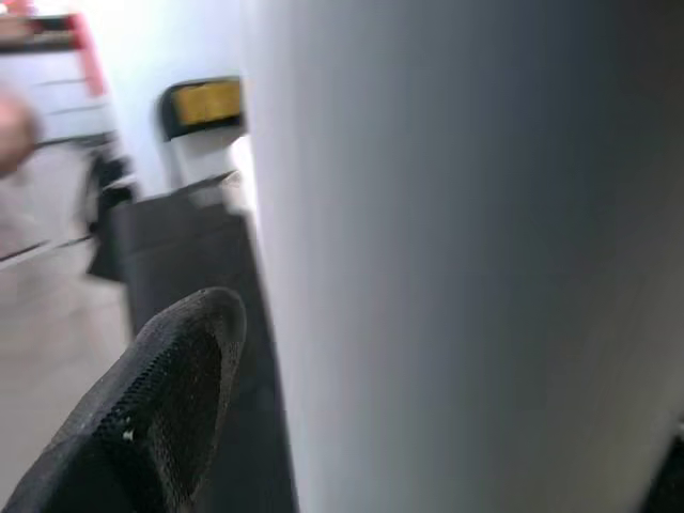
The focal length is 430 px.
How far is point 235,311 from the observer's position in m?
0.085

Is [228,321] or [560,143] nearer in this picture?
[560,143]

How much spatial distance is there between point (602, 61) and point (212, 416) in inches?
2.80

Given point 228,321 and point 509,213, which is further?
point 228,321

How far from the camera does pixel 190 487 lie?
6.4cm

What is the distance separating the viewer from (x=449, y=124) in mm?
52

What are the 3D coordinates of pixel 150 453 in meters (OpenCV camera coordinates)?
(-0.027, 0.028, 0.060)

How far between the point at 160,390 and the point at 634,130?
7.1cm

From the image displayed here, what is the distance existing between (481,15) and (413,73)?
11mm

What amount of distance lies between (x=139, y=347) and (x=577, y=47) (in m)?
0.091

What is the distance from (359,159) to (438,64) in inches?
0.76

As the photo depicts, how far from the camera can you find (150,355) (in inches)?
2.83

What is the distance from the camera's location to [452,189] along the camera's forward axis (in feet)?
0.173

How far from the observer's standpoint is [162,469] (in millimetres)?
60

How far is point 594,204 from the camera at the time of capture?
50 mm

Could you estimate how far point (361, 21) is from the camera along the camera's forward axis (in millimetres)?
63

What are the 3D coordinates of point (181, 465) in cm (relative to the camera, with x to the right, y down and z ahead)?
(-2.4, 3.1, 6.2)

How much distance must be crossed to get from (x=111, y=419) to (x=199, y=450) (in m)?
0.014

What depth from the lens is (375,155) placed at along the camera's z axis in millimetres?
62

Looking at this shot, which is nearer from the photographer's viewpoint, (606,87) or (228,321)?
(606,87)

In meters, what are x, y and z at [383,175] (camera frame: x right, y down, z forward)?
(0.005, -0.011, 0.061)
